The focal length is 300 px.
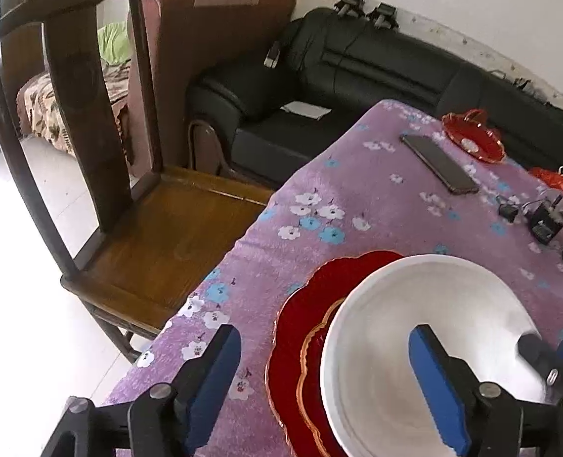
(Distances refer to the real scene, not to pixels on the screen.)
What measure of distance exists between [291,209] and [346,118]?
3.770ft

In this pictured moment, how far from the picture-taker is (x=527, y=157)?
110.3 cm

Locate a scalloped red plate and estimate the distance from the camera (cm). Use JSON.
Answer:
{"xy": [297, 361], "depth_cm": 17.5}

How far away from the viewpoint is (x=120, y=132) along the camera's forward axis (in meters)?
1.181

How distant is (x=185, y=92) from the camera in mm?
1149

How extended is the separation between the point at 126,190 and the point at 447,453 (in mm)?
711

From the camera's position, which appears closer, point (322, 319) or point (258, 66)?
point (322, 319)

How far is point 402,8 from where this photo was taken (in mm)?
1204

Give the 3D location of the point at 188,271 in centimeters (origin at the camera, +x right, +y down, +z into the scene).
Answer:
(-18.6, 8.2, 57.7)

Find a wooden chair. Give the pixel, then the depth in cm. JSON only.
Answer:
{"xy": [129, 213], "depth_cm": 65.5}

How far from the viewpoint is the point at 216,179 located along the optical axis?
2.534 ft

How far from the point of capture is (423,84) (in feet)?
3.974

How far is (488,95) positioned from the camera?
110.6cm

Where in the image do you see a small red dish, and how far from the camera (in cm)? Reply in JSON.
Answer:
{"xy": [473, 144], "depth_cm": 55.6}

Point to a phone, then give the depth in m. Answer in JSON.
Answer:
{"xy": [441, 164], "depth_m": 0.454}

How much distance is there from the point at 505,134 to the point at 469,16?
67.5 cm

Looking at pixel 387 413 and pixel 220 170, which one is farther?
pixel 220 170

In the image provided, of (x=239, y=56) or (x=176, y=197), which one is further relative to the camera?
(x=239, y=56)

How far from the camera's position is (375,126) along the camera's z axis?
1.627 feet

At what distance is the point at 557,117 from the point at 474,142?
3.733 ft

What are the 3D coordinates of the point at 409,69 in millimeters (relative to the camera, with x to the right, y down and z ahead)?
(574, -771, 1212)

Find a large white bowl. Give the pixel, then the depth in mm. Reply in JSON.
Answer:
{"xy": [380, 365], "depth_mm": 151}
